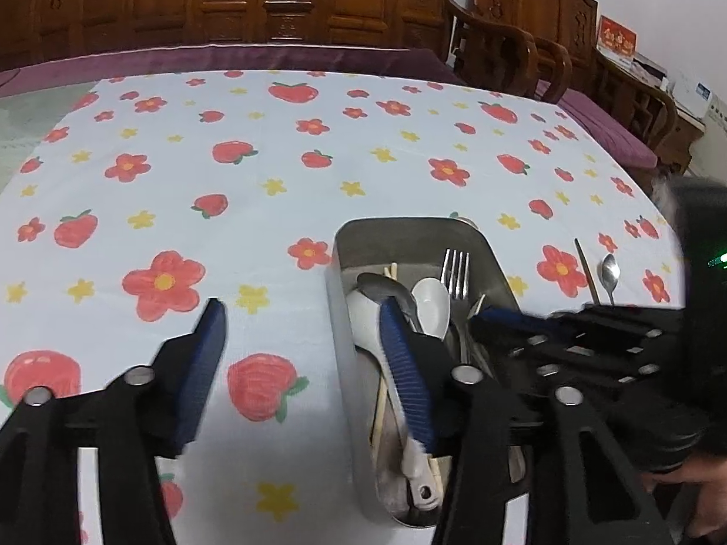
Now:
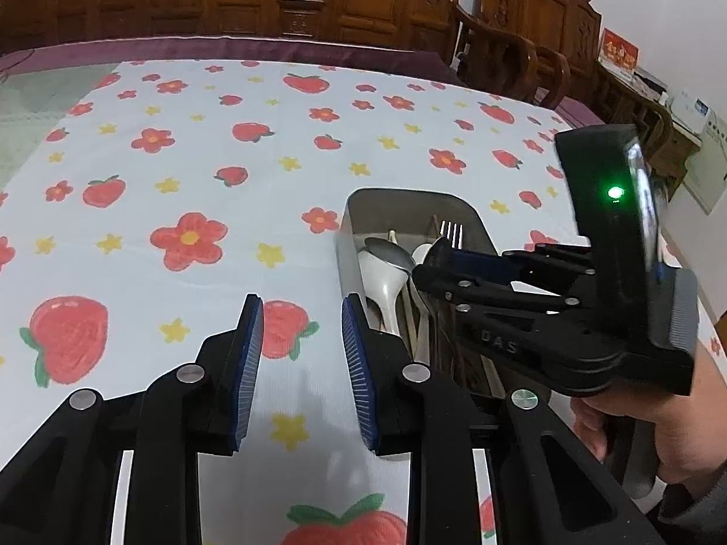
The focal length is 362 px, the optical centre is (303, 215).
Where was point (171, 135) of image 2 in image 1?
[146, 160]
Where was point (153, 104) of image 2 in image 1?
[129, 126]
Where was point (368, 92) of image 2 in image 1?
[360, 98]
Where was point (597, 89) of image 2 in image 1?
[596, 78]
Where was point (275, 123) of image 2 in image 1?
[258, 139]
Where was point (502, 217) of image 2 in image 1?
[512, 232]
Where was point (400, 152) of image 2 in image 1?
[397, 165]
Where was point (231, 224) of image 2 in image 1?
[208, 264]
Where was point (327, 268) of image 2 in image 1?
[316, 312]
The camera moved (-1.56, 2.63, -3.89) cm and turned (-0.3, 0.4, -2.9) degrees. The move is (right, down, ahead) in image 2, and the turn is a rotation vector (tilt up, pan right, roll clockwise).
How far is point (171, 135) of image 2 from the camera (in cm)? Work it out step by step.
Same point in image 1: (146, 160)
Lens distortion: too large to triangulate
Estimated depth: about 43.5 cm
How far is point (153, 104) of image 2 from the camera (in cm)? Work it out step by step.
Same point in image 1: (129, 126)
Lens distortion: too large to triangulate
Estimated depth: about 49.6 cm
